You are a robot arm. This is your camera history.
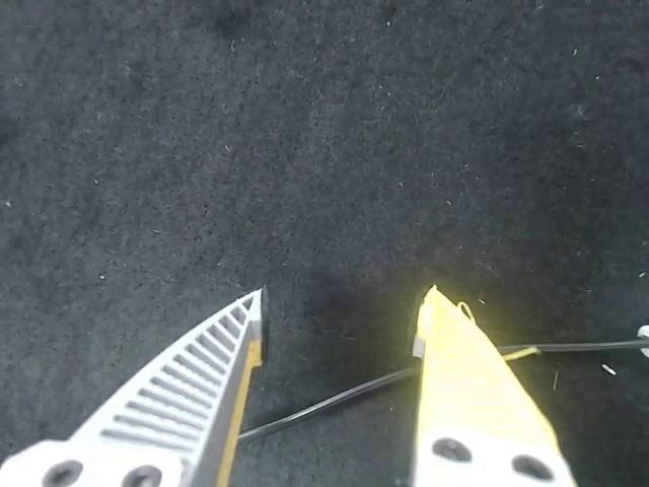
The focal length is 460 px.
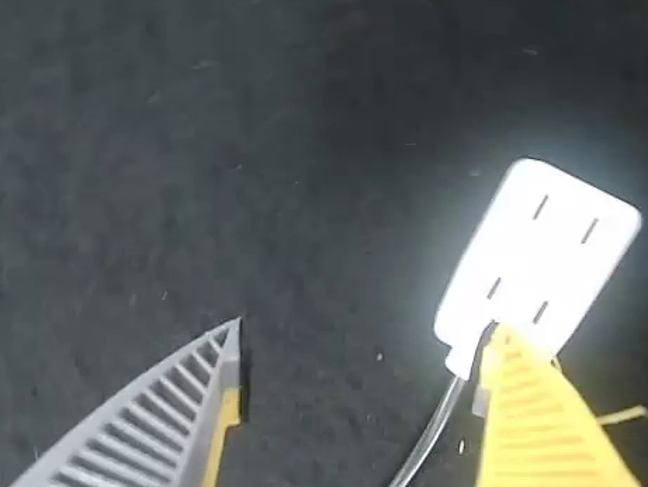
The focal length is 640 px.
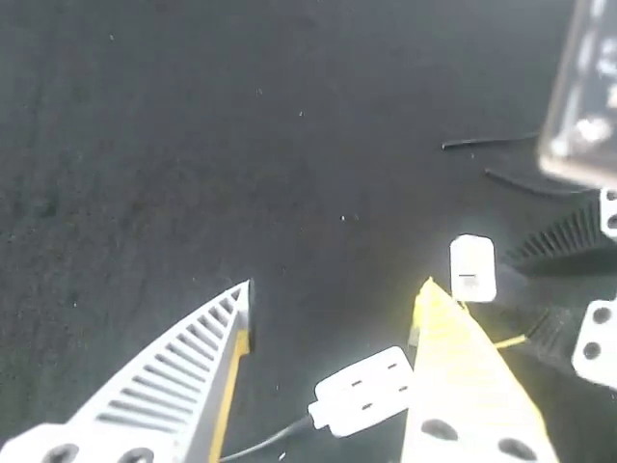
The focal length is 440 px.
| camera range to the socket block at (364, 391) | 0.227 m |
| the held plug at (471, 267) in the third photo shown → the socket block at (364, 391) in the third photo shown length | 0.099 m |
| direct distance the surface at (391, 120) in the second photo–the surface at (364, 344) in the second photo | 0.061 m |
